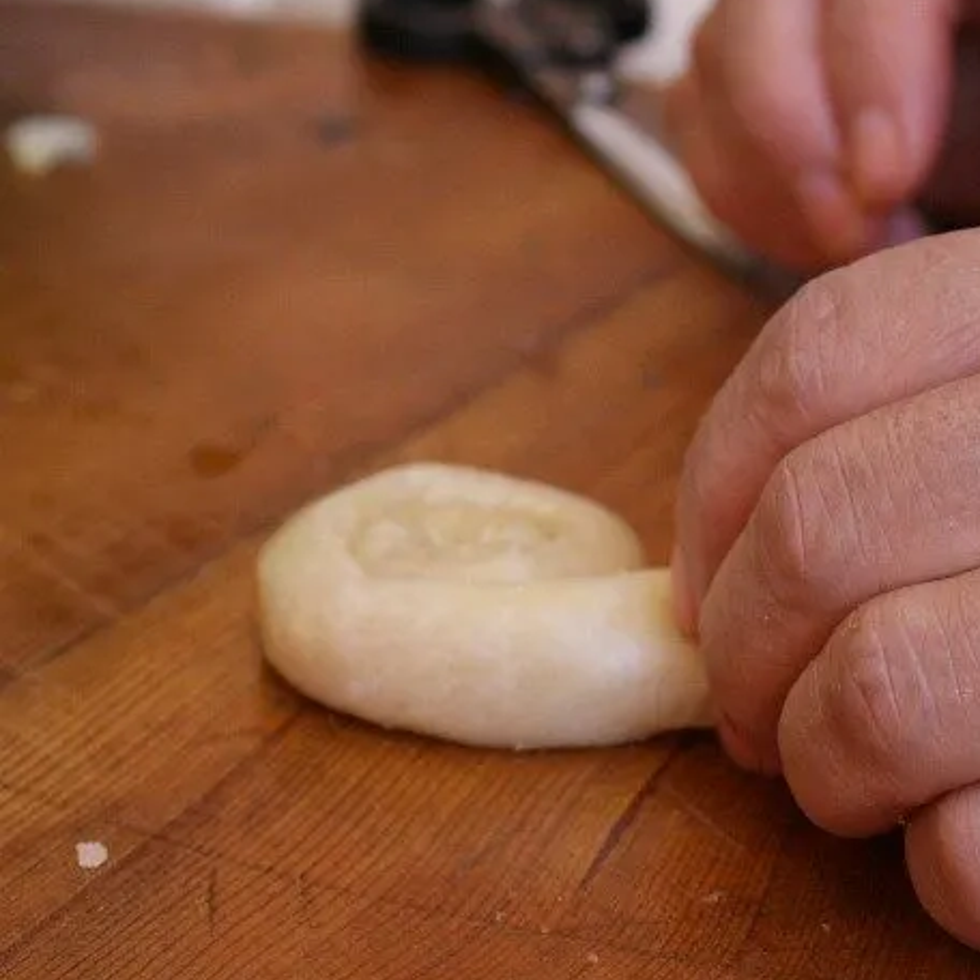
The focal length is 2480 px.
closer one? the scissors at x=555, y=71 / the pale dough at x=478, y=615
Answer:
pale dough
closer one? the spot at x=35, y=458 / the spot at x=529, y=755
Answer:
spot at x=529, y=755
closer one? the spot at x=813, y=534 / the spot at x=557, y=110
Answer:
spot at x=813, y=534
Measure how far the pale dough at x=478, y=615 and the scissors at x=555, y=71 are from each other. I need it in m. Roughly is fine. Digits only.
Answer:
0.22
